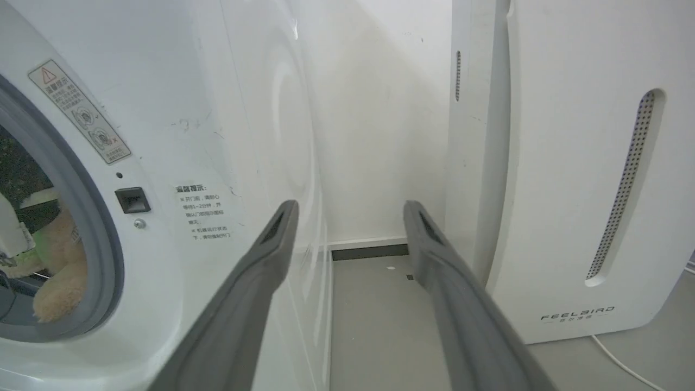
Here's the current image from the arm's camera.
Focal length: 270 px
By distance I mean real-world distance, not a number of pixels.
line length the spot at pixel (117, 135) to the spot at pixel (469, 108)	0.453 m
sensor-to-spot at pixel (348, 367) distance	0.552 m
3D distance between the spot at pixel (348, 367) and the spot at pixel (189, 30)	0.614 m
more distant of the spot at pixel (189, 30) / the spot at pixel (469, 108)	the spot at pixel (469, 108)
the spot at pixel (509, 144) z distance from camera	0.385 m
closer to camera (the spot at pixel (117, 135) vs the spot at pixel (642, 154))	the spot at pixel (117, 135)
